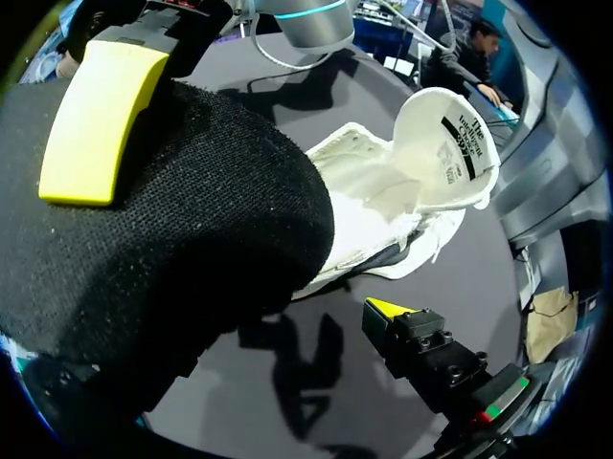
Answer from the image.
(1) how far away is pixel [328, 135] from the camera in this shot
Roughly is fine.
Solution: Somewhere near 0.27 metres.
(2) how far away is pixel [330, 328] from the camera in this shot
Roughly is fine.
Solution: Somewhere near 0.18 metres.
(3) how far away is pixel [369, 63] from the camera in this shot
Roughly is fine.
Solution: Somewhere near 0.41 metres.
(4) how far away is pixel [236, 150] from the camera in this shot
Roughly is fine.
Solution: Somewhere near 0.06 metres.
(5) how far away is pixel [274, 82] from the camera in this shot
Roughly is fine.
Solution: Somewhere near 0.33 metres.
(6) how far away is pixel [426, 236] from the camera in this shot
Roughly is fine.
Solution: Somewhere near 0.16 metres.
